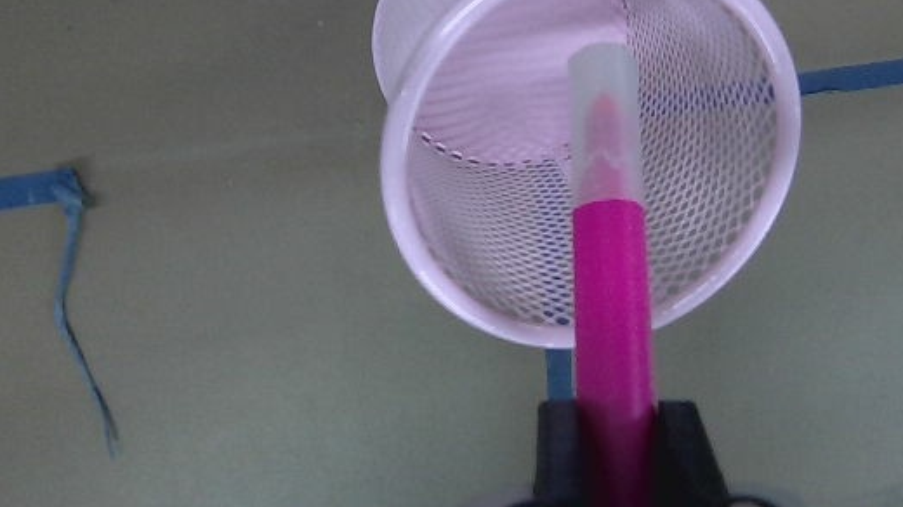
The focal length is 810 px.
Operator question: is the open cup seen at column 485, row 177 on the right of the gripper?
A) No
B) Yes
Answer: A)
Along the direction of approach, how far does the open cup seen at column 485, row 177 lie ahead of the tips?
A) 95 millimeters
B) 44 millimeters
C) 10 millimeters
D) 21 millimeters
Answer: A)
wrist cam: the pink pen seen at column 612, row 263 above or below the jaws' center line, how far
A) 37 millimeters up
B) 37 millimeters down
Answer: A)
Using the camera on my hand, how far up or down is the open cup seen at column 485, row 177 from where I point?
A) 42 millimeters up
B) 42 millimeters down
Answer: A)
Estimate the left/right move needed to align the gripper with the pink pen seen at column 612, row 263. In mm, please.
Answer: 1 millimeter left
